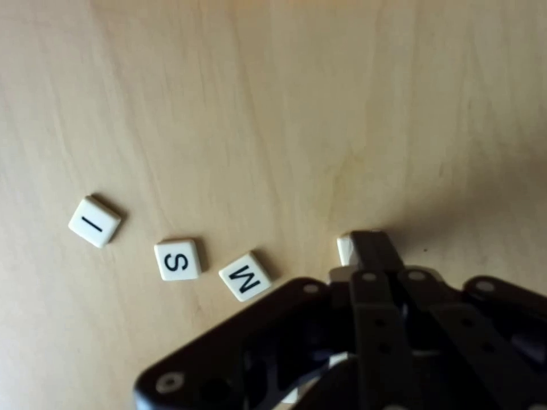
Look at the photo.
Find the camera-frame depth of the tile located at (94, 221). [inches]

7.4 inches.

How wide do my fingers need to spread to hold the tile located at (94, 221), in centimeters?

1.9 centimeters.

